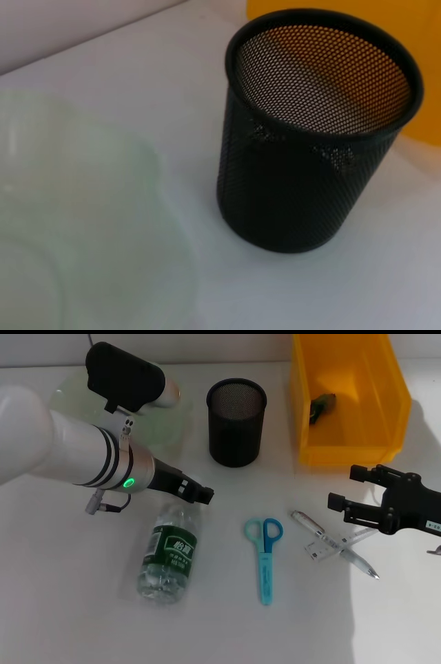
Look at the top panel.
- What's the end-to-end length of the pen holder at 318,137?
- Roughly 12.5cm at its longest.
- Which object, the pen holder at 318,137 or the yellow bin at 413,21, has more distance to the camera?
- Farther: the yellow bin
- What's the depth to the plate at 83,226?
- Estimated at 23.6cm.
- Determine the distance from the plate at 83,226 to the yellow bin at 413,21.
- ~21.6cm
